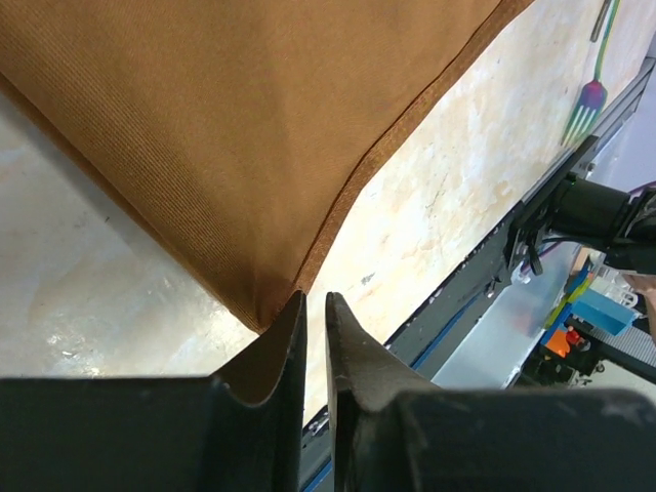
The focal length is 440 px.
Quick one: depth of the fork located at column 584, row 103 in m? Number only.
0.405

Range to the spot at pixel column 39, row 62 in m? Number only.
0.085

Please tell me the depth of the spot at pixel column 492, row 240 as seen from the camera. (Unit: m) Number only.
0.390

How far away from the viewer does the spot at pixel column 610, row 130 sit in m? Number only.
0.580

